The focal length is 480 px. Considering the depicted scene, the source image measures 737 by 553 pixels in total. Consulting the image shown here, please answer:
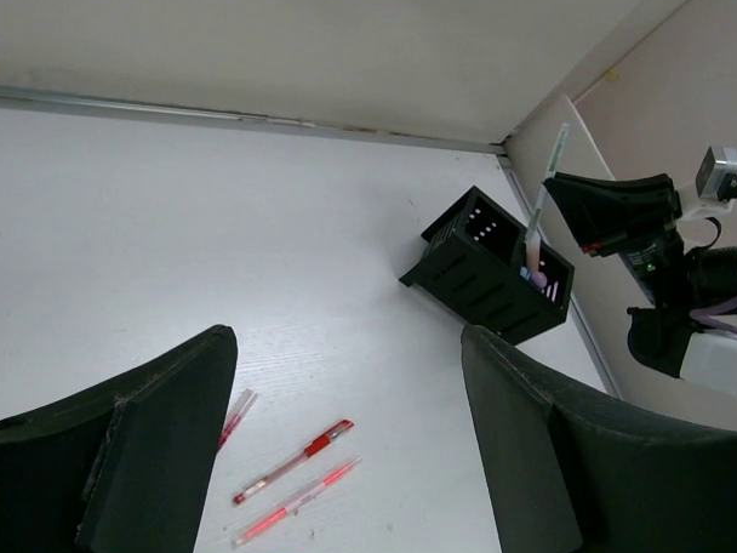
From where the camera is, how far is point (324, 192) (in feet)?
2.235

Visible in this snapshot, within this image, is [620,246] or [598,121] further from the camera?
[598,121]

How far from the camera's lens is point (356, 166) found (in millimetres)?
737

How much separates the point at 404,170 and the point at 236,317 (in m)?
0.397

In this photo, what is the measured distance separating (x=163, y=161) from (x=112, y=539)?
573 millimetres

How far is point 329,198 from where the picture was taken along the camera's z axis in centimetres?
68.0

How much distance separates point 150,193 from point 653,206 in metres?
0.548

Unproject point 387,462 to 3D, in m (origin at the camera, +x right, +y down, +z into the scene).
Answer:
(0.022, 0.214, 0.541)

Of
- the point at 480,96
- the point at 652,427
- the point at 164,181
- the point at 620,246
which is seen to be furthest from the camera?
the point at 480,96

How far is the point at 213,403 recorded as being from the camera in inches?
4.97

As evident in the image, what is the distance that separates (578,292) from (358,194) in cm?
47.4

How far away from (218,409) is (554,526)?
3.56 inches

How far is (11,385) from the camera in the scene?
0.405m

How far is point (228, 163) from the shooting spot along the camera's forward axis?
62.4 cm

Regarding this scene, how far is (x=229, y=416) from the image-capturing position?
0.479m

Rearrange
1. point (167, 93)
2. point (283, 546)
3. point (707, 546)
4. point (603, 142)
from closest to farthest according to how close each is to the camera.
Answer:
point (707, 546)
point (283, 546)
point (167, 93)
point (603, 142)

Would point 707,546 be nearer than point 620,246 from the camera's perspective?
Yes

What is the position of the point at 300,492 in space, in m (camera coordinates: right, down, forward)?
(-0.070, 0.221, 0.480)

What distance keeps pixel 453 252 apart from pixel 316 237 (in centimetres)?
18.3

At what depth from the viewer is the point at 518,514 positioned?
0.317 feet

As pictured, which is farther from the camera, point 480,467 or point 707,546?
point 480,467

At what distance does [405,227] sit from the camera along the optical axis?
2.387 feet

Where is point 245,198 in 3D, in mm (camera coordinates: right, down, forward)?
(-159, -101, 611)
